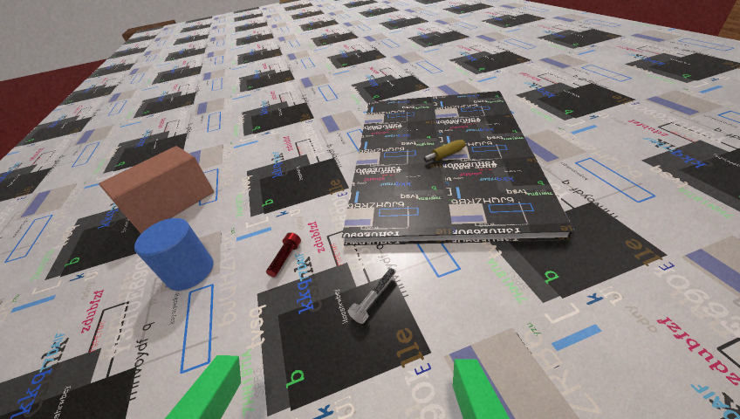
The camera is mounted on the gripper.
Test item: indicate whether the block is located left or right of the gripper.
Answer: left
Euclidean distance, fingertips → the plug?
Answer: 21.2 centimeters
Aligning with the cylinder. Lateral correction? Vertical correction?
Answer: left: 11.8 centimeters and up: 1.8 centimeters
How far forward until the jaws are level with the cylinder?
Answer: 8.6 centimeters
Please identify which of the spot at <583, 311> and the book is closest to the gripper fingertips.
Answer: the spot at <583, 311>
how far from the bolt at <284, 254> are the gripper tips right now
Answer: 12.1 centimeters
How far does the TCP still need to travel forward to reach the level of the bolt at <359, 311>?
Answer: 6.0 centimeters
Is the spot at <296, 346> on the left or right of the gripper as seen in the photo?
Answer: left
